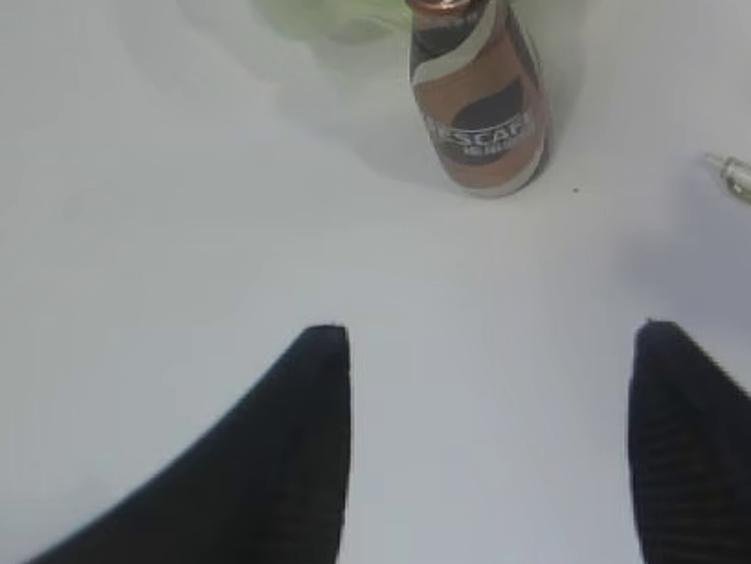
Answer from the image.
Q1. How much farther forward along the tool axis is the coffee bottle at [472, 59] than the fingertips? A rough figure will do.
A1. roughly 9 in

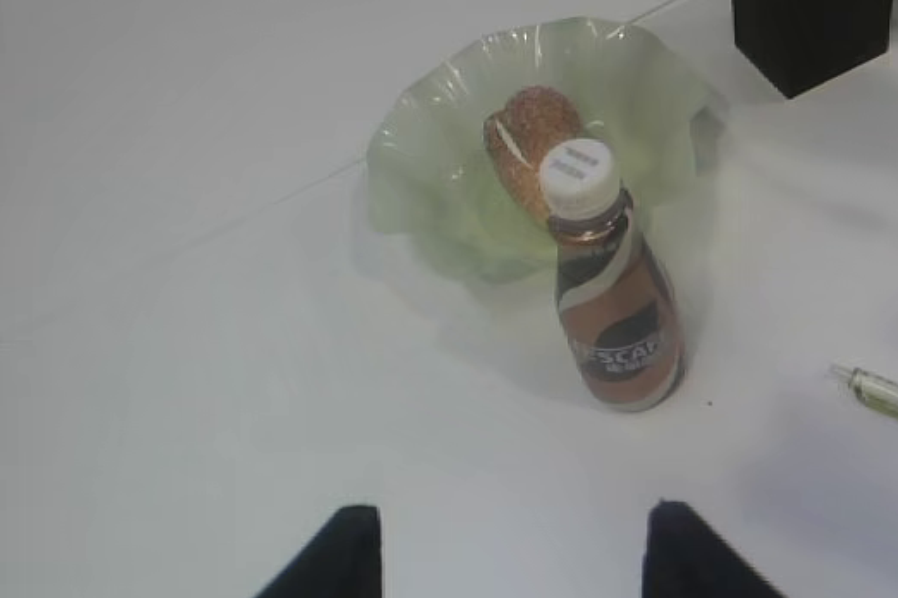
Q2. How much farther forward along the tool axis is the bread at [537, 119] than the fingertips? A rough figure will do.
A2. roughly 17 in

